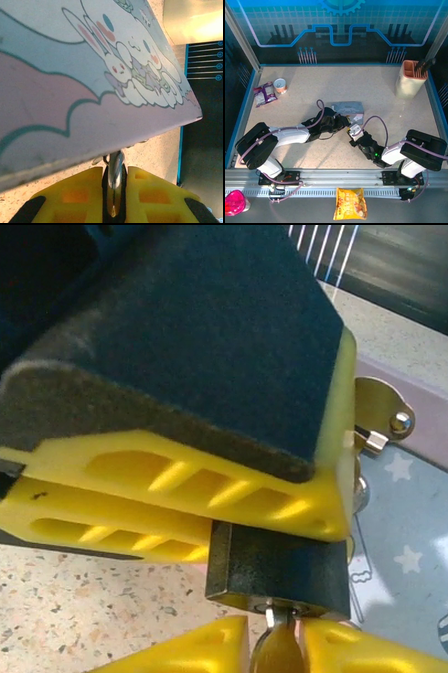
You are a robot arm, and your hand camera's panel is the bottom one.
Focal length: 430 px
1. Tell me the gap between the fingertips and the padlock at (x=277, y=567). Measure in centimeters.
2.2 centimeters
